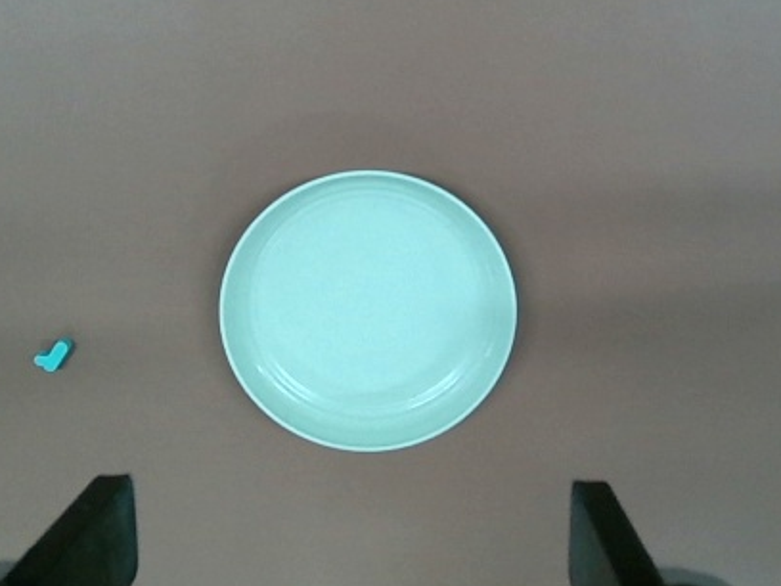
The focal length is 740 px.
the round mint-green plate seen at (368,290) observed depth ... 20.1 inches
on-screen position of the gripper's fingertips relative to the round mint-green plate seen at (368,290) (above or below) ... below
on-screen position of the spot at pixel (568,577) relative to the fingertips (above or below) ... below
